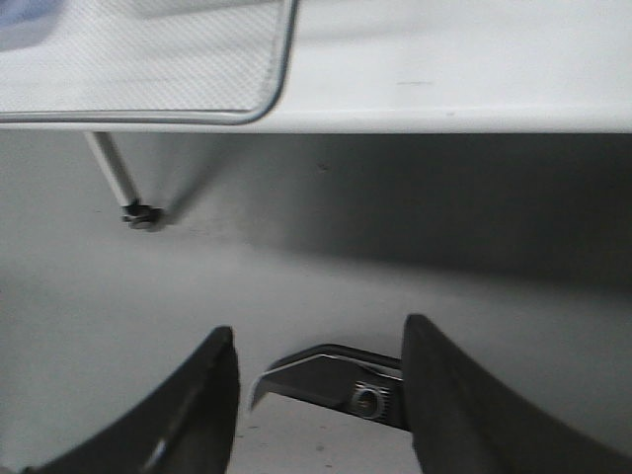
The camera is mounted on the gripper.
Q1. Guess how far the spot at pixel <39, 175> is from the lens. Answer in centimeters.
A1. 157.0 centimeters

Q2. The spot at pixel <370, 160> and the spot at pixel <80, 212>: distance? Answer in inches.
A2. 35.9 inches

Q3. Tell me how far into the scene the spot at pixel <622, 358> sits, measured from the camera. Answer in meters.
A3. 0.850 meters

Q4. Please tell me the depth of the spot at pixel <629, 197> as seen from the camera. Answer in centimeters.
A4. 87.3 centimeters

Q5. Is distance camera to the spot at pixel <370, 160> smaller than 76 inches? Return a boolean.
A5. True

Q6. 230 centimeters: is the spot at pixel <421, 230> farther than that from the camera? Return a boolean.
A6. False

